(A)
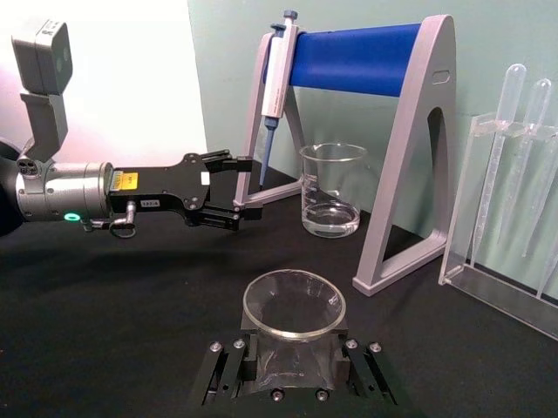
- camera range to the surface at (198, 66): 95 cm
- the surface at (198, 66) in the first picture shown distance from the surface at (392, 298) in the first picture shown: 84 cm
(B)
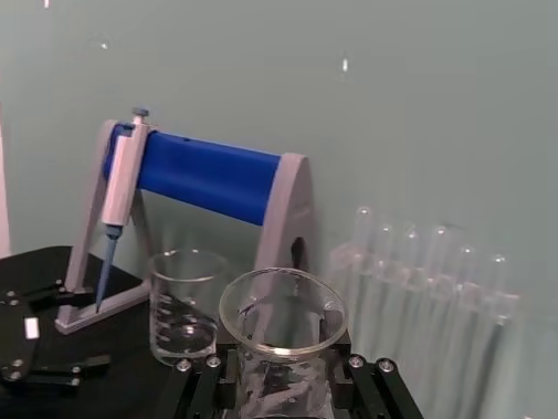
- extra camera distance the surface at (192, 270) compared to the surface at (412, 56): 16 cm
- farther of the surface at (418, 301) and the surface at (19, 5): the surface at (19, 5)
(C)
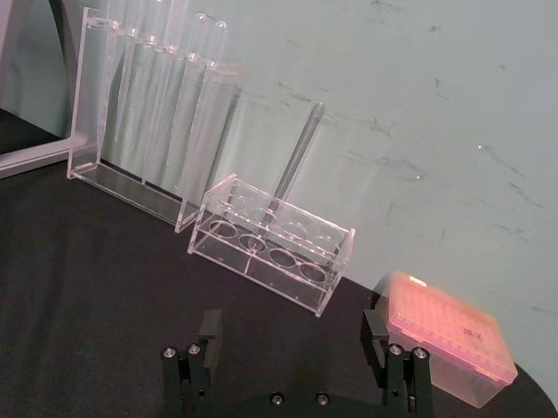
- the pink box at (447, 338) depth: 32 cm
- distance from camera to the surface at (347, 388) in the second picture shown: 14 cm
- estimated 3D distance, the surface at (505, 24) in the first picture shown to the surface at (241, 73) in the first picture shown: 55 cm
